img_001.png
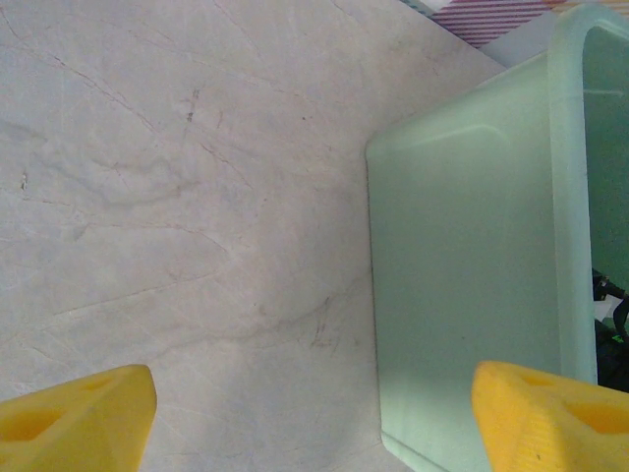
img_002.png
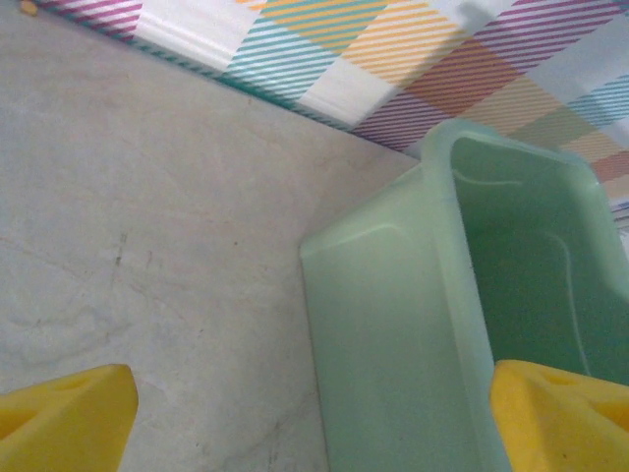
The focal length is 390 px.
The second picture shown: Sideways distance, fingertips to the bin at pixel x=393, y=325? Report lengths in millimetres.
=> 58 mm right
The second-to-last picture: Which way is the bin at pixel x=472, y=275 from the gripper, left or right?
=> Right
